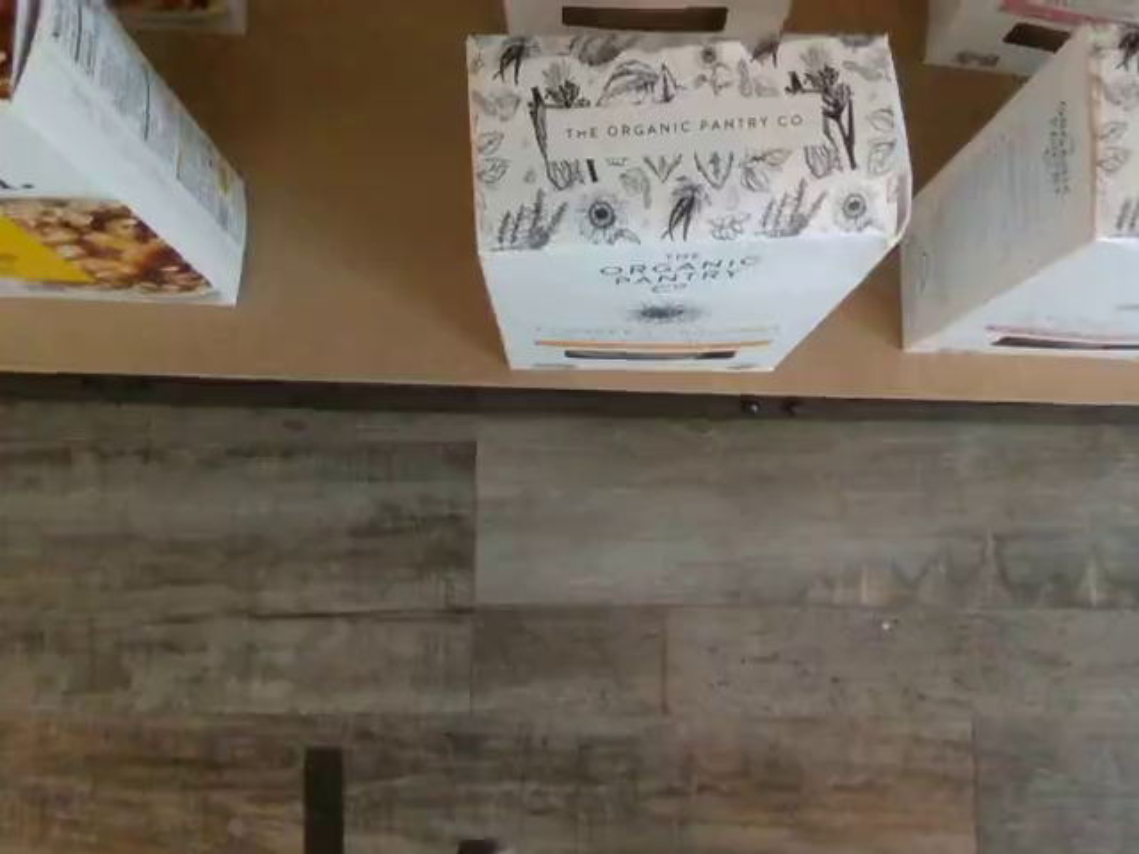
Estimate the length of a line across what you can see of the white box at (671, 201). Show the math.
True size ≈ 12.2 cm
Edges: (476, 201), (908, 201)
Apparent size = 908 - 476 = 432 px
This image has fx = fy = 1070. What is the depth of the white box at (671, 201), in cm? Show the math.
Distance = focal length · true size / apparent size = 1070 · 12.2 / 432 = 30.2 cm
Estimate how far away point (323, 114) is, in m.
0.49
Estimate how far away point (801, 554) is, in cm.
54.3
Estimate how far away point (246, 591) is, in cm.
53.6
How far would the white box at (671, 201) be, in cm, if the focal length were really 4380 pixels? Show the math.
Distance = focal length · true size / apparent size = 4380 · 12.2 / 432 = 123.7 cm
